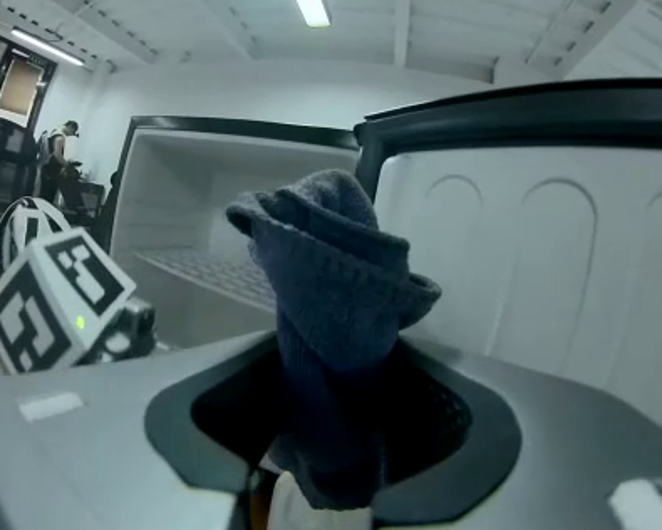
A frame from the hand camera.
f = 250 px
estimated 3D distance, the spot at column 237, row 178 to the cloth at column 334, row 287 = 504 millimetres
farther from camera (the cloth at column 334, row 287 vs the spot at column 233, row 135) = the spot at column 233, row 135
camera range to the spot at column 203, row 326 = 561 millimetres
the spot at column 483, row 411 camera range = 57 millimetres
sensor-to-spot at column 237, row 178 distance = 497 millimetres
